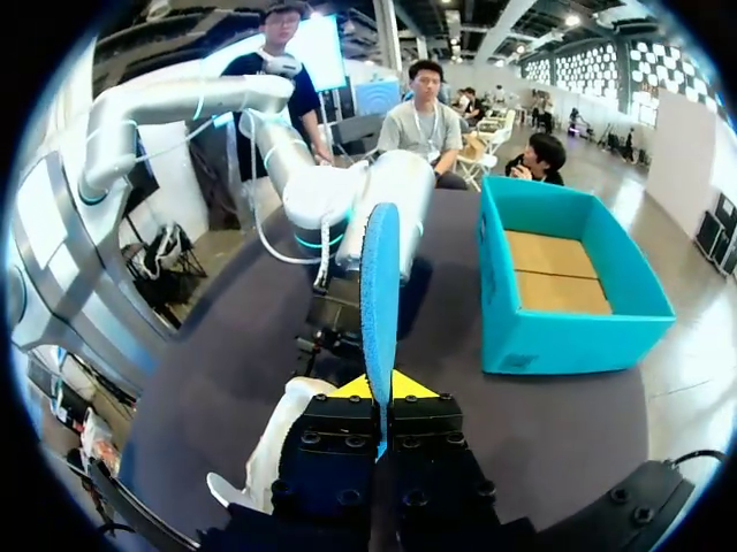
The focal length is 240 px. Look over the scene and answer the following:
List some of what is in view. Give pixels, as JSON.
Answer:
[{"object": "insole", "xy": [379, 289]}]

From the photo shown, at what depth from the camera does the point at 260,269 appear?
1.739ft

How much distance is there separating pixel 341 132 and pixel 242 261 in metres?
2.202

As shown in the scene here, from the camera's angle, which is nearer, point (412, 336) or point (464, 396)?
point (464, 396)

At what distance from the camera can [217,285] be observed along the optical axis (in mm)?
511

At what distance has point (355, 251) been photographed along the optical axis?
273 millimetres

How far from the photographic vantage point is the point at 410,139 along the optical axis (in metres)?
1.279

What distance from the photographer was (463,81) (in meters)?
4.762

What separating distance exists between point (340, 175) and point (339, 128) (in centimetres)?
238.3

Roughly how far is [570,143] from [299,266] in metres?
7.242

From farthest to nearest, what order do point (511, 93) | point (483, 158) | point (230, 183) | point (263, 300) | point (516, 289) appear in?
1. point (511, 93)
2. point (230, 183)
3. point (483, 158)
4. point (263, 300)
5. point (516, 289)

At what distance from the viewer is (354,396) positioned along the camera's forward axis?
89mm

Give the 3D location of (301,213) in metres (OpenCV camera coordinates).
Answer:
(-0.113, -0.094, 0.305)

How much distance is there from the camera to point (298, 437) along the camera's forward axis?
6.7 centimetres

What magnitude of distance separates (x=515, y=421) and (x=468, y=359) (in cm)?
11.8

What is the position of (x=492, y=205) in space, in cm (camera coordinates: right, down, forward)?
(17.3, -12.5, 35.0)

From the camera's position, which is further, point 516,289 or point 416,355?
point 416,355

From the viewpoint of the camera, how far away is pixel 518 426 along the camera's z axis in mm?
241
